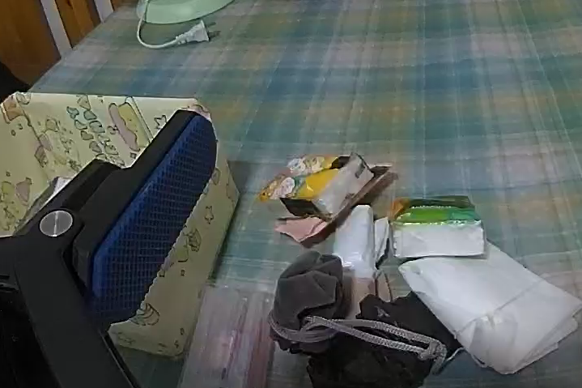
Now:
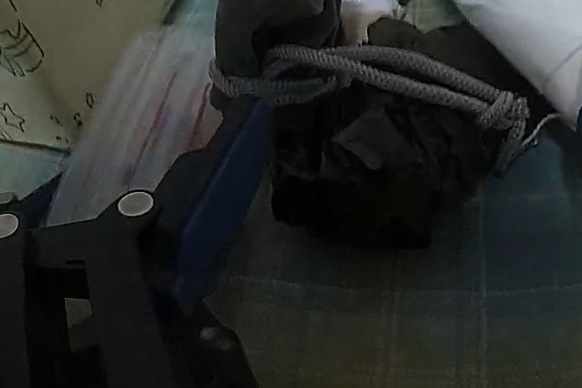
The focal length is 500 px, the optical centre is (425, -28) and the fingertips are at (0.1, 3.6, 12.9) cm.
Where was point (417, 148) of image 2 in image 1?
[387, 370]
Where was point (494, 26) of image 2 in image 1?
[429, 302]
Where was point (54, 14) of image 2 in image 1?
[162, 291]
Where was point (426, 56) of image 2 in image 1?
[391, 324]
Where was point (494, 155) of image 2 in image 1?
[429, 368]
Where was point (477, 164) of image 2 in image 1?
[418, 375]
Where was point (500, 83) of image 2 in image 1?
[432, 333]
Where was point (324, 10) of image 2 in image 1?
[335, 299]
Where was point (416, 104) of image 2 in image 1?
[386, 349]
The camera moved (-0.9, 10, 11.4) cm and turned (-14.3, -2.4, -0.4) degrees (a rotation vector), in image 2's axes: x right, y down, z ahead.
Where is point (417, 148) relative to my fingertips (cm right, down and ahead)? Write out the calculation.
In image 1: (387, 370)
Lens distortion: too large to triangulate
Estimated depth: about 11.8 cm
Right of the camera = (x - centre x) * depth / focal length = (417 - 425) * 11.8 / 500 = -0.2 cm
Down from the camera = (y - centre y) * depth / focal length = (148 - (-28)) * 11.8 / 500 = 4.2 cm
From the fingertips = (right, down, depth) - fingertips = (-0.2, 4.2, 11.8) - (0.1, 3.6, 12.9) = (-0.3, 0.6, -1.1) cm
Is that point where the fingertips would close? yes
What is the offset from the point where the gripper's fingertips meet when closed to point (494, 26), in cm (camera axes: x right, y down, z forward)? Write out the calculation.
In image 1: (429, 302)
Lens distortion: too large to triangulate
Estimated depth: about 14.8 cm
Right of the camera = (x - centre x) * depth / focal length = (494 - 425) * 14.8 / 500 = 2.0 cm
Down from the camera = (y - centre y) * depth / focal length = (26 - (-28)) * 14.8 / 500 = 1.6 cm
From the fingertips = (right, down, depth) - fingertips = (2.0, 1.6, 14.8) - (0.1, 3.6, 12.9) = (1.9, -2.0, 1.9) cm
Is that point where the fingertips would close? no
